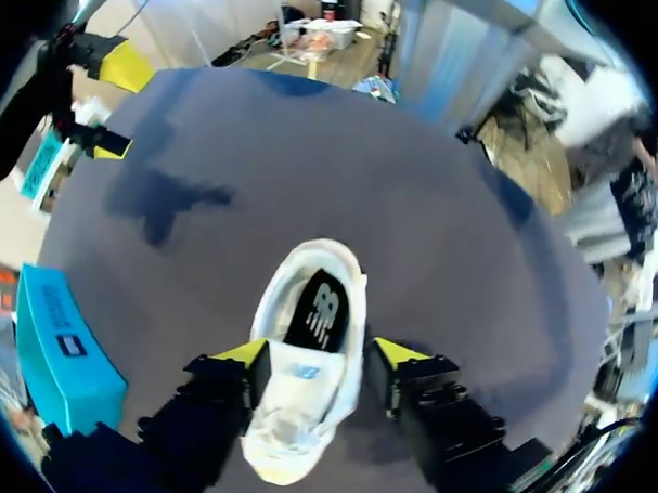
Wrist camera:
how far apart the point at (226,342) and the point at (172,246)
[A] 157 mm
[B] 278 mm
[A]
Please identify which of the point at (353,365) and the point at (357,207) is nearest the camera.
[A] the point at (357,207)
[B] the point at (353,365)
[B]
Quick check: how far is the point at (357,207) from the point at (262,222)?
[A] 121 mm
[B] 489 mm
[C] 193 mm
[D] 307 mm
[A]
